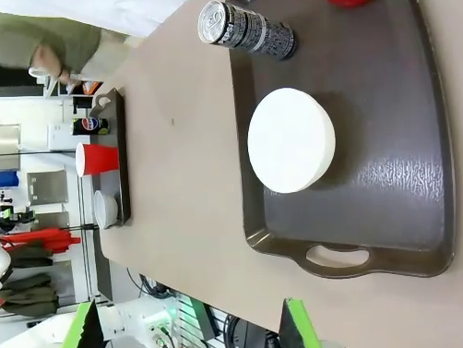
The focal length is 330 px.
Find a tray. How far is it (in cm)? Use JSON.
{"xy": [382, 201], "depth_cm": 30.1}
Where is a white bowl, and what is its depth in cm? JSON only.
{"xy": [290, 130], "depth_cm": 33.5}
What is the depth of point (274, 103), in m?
0.348
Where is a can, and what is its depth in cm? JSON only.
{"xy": [229, 26], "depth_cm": 31.0}
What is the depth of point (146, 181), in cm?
80.4
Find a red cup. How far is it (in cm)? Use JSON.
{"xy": [93, 160], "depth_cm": 87.7}
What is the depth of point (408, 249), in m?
0.278
